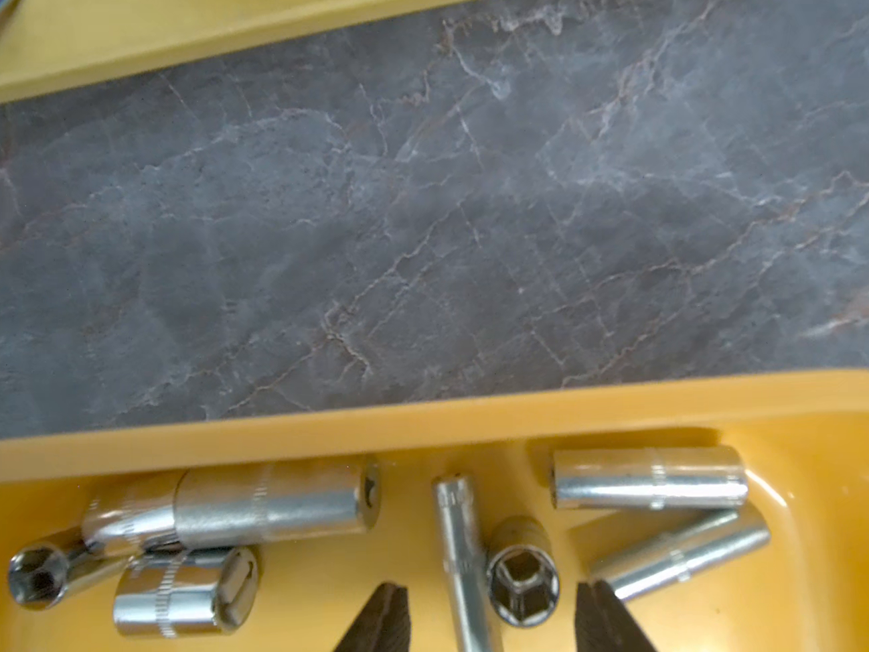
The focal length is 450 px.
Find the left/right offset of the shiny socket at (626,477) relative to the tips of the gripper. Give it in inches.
Probably 1.3 inches to the right.

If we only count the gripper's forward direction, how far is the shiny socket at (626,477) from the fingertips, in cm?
2.4 centimetres.

